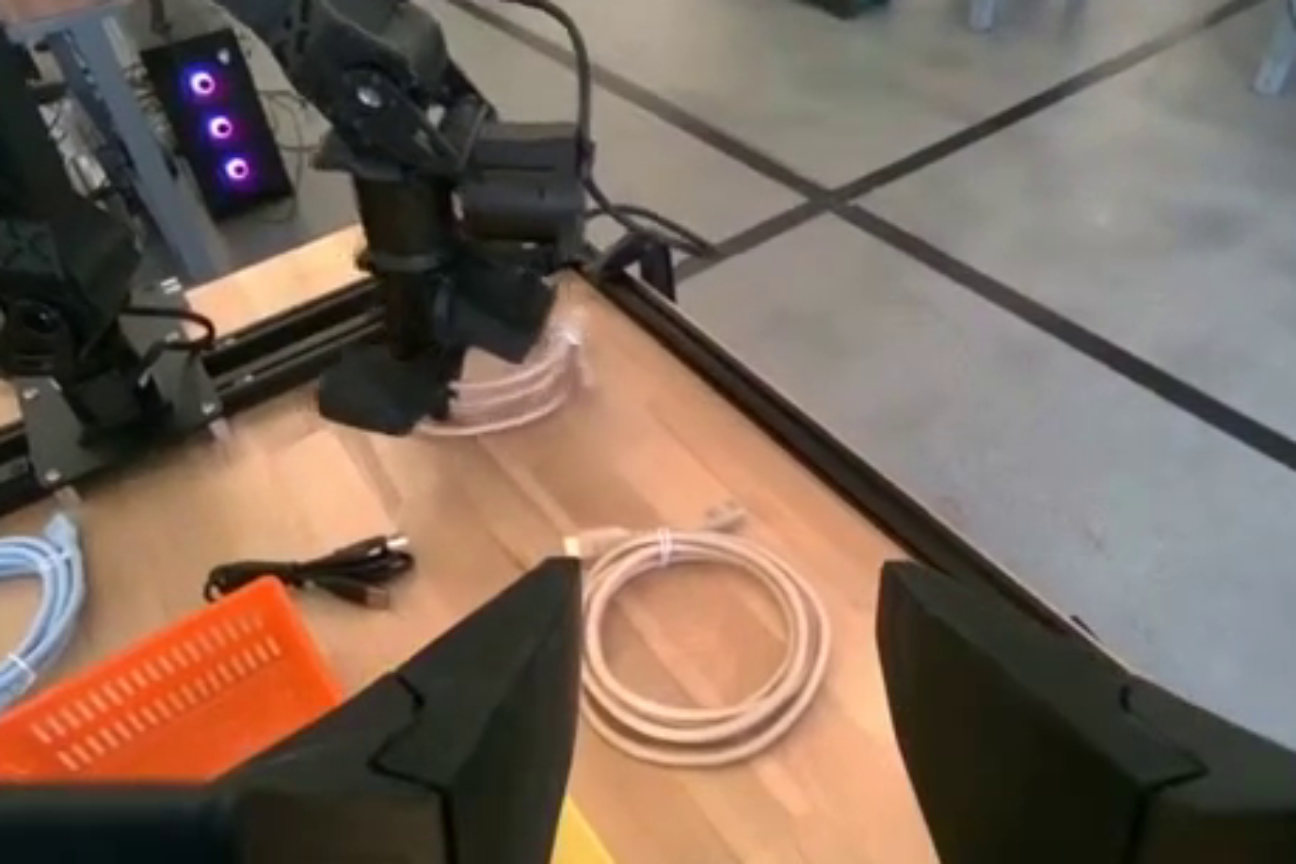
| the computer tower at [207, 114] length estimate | 0.5 m |
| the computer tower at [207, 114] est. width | 0.2 m |
